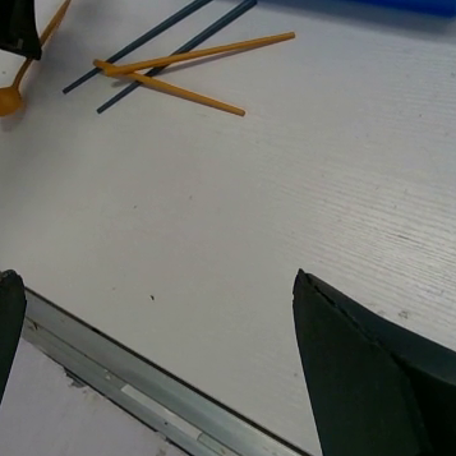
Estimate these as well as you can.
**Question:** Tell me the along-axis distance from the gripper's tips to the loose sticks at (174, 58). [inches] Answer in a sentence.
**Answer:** Depth-wise, along the approach, the loose sticks at (174, 58) lies in front of the fingers by 13.6 in.

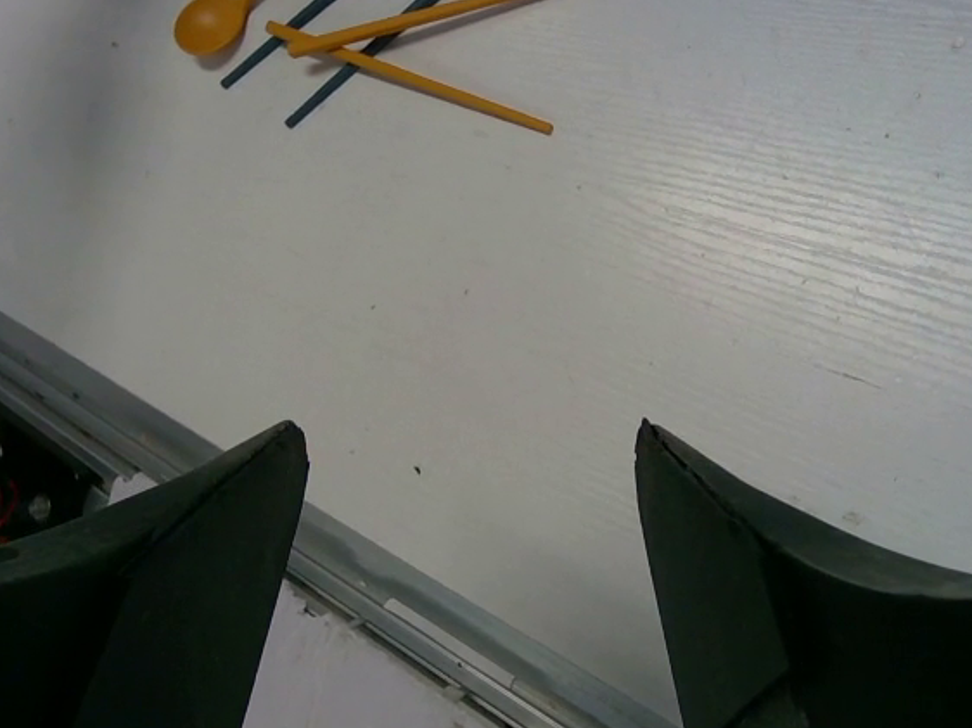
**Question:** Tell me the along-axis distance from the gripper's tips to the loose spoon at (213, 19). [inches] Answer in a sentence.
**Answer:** Depth-wise, along the approach, the loose spoon at (213, 19) lies in front of the fingers by 13.2 in.

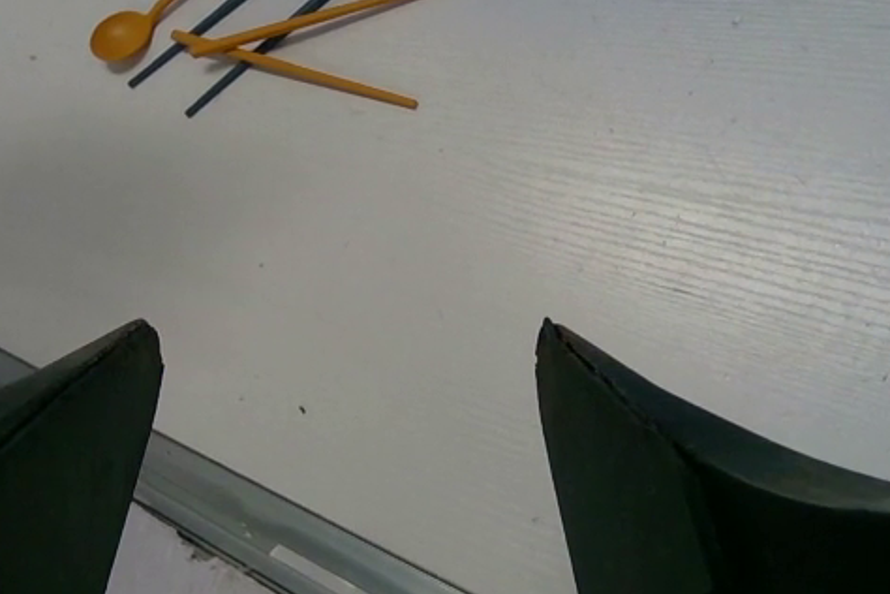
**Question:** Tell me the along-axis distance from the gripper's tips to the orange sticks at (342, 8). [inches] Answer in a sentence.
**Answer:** Depth-wise, along the approach, the orange sticks at (342, 8) lies in front of the fingers by 11.9 in.

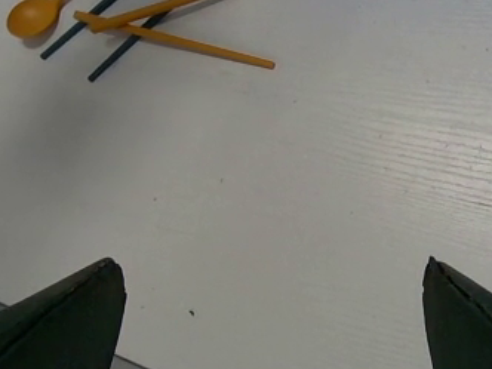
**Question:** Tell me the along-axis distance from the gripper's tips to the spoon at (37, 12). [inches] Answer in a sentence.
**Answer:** Depth-wise, along the approach, the spoon at (37, 12) lies in front of the fingers by 14.1 in.

